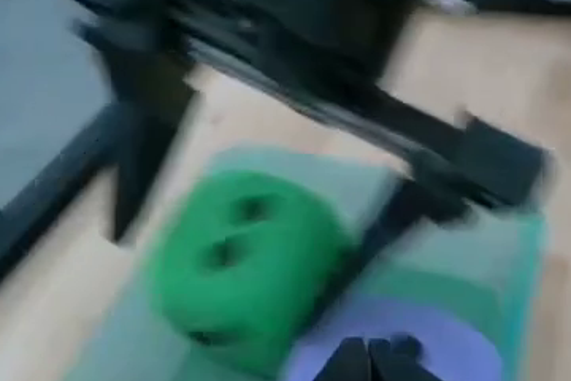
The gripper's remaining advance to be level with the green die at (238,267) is 9.9 centimetres.
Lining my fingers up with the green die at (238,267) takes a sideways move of 4.3 centimetres left.
